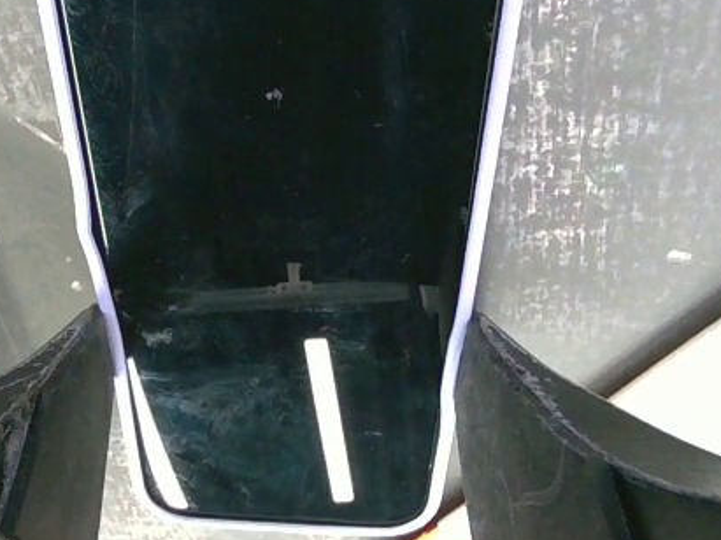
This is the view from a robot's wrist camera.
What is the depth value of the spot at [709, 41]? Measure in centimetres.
12.2 centimetres

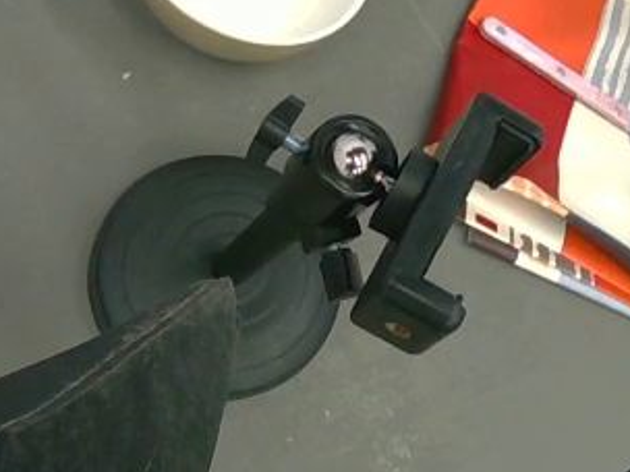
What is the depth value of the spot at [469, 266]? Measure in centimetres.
43.2 centimetres

